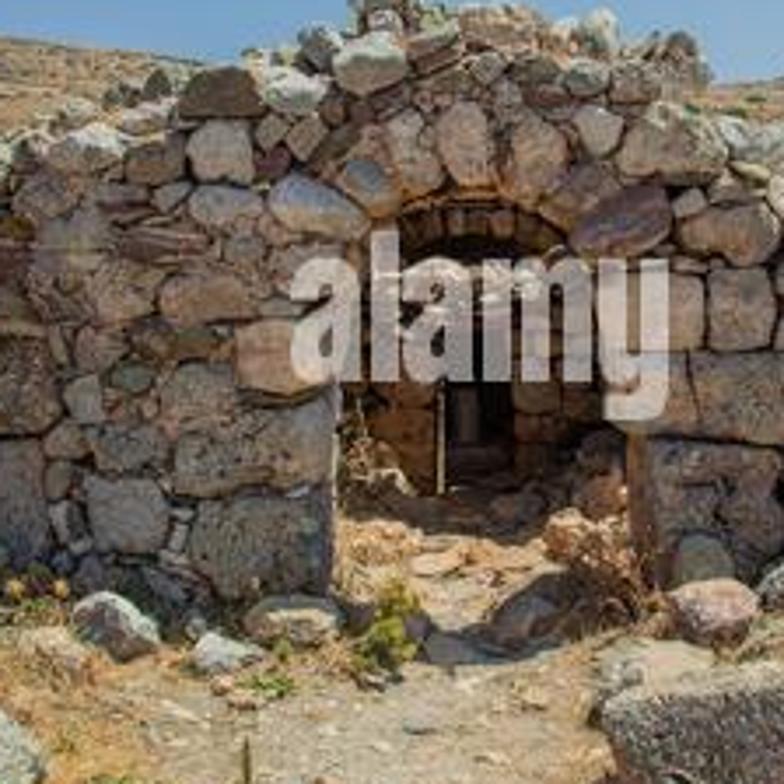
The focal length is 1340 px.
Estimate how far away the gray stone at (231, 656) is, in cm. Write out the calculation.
Edges: (196, 641), (258, 661)
Real size ≈ 30.5 cm
Apparent size = √((258 - 196)² + (661 - 641)²) = 65 px
Depth = focal length · real size / apparent size = 1340 · 30.5 / 65 = 628.8 cm
